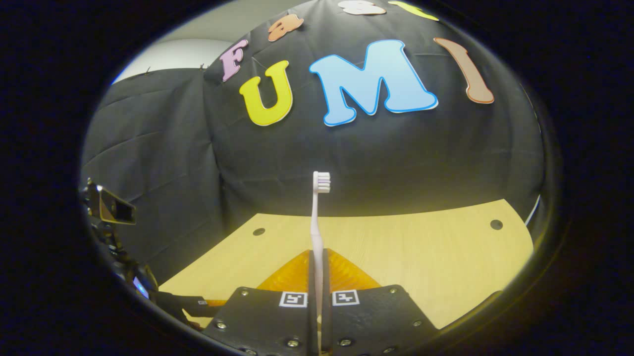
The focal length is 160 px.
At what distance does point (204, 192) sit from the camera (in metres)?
0.798

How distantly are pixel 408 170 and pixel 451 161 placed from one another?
0.152 metres

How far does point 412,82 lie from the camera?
0.981ft

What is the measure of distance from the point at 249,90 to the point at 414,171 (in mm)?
785

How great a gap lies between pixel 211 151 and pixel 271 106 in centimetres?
55.8

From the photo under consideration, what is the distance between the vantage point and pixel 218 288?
278 millimetres

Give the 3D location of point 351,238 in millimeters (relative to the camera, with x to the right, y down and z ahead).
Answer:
(107, 199, 469)

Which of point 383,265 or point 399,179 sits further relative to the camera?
point 399,179

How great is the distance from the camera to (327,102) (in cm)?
48.0

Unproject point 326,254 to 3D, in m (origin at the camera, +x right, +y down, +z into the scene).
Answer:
(0.008, 0.073, 0.129)

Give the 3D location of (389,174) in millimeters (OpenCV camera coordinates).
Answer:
(232, -31, 475)

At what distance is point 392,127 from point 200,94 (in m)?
1.147

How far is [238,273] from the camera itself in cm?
35.5

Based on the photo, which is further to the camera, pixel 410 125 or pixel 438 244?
pixel 410 125

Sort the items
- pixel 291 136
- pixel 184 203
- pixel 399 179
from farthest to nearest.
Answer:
1. pixel 184 203
2. pixel 291 136
3. pixel 399 179

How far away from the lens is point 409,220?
45.9 centimetres

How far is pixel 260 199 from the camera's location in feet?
2.656

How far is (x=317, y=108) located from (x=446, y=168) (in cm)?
49.1

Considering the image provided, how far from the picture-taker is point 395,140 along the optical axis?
0.419m

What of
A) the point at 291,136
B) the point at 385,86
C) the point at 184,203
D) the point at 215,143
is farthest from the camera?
the point at 215,143

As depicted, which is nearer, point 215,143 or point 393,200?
point 393,200

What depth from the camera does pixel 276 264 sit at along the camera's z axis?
0.401 meters

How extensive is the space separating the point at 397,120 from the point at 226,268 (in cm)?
73.5
